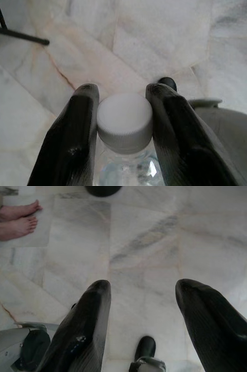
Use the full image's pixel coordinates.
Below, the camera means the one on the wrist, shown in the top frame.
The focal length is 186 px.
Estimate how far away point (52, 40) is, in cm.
71.7
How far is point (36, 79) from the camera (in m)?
0.706
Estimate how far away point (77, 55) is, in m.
0.684
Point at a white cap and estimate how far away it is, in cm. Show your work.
Location: (124, 119)
Edge pixels: (125, 93), (125, 154)
Apparent span = 154 - 93 = 61 px
Physical span ≈ 3.0 cm
Distance = focal length · physical span / apparent span = 186 · 3.0 / 61 = 9.1 cm
